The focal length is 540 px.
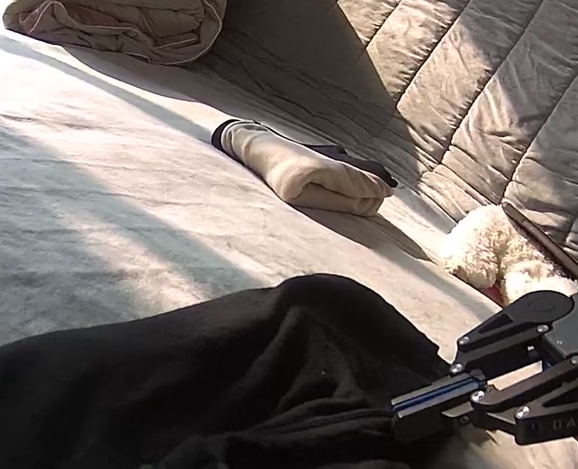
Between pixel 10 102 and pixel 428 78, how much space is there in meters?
0.815

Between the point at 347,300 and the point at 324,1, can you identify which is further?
the point at 324,1

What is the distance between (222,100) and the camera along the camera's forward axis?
103.4cm

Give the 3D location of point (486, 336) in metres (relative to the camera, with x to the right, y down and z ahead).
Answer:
(0.121, 0.056, 0.310)

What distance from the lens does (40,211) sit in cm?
34.7

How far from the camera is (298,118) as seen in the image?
116.0 centimetres

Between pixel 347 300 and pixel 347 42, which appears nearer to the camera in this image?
pixel 347 300

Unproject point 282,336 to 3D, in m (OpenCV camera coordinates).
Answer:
(-0.003, 0.055, 0.292)

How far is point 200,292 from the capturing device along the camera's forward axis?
13.63 inches

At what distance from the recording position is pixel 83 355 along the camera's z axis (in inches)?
7.73

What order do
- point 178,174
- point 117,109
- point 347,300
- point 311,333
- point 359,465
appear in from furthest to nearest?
point 117,109
point 178,174
point 347,300
point 311,333
point 359,465

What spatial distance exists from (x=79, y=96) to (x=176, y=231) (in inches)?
13.98

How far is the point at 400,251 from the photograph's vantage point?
2.247 ft

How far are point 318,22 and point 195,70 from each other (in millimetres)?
319

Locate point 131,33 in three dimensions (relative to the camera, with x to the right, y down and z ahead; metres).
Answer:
(-0.327, -0.466, 1.138)

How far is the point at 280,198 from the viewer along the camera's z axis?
2.133 ft

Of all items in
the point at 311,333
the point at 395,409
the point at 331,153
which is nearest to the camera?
the point at 395,409

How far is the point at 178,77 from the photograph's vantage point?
1.117m

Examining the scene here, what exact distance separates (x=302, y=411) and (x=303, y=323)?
0.219ft

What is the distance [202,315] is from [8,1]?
41.68 inches

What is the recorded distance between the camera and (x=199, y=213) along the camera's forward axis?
477mm

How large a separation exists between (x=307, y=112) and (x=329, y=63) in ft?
0.432

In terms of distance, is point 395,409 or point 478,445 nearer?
point 395,409
